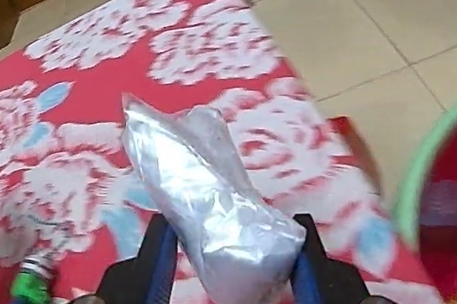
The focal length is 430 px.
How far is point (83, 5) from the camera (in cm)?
172.9
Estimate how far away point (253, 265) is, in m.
0.100
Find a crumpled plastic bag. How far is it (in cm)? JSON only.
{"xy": [220, 212], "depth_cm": 10.7}
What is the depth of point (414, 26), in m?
1.078
